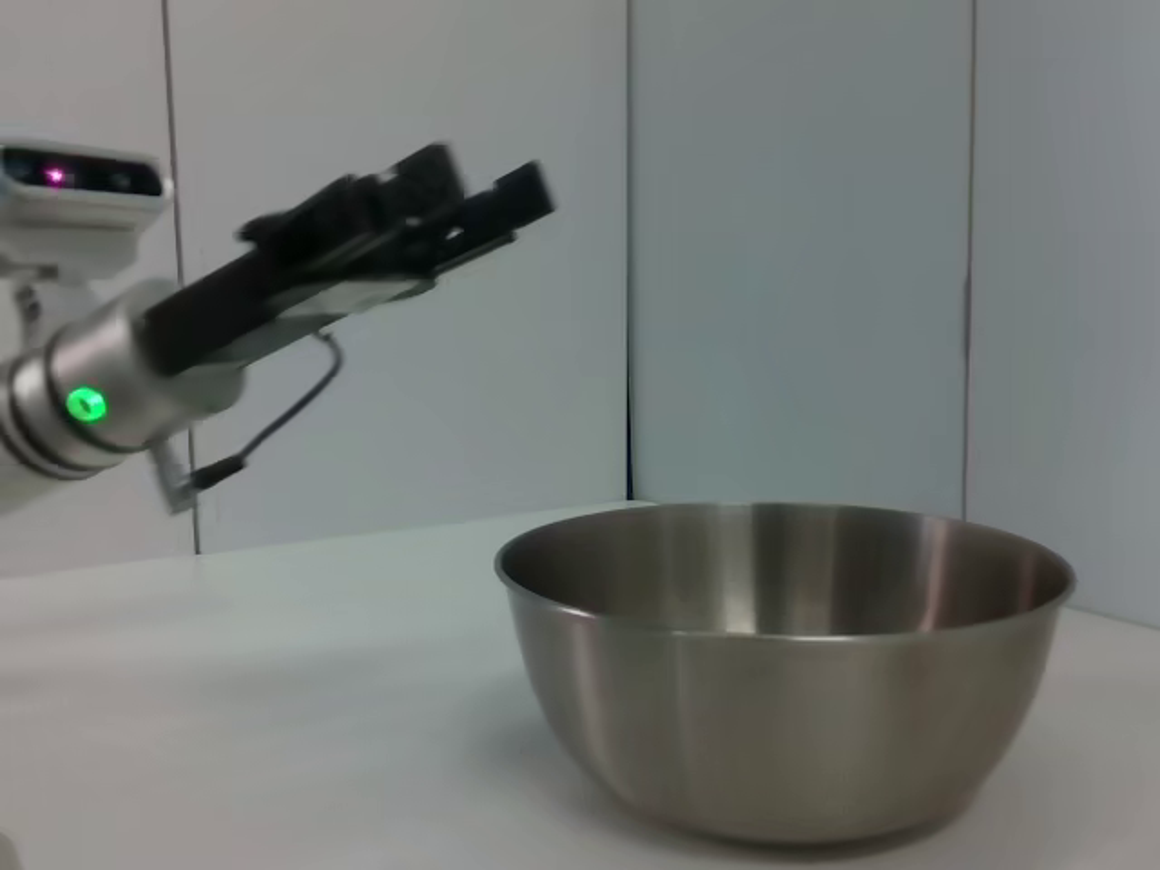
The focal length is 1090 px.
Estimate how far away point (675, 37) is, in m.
0.965
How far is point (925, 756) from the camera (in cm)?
36.4
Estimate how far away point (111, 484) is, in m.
0.849
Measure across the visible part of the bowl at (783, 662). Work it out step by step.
Real size ≈ 18.3 cm
Edges: (528, 674), (1043, 674)
Apparent size = 1043 - 528 = 515 px
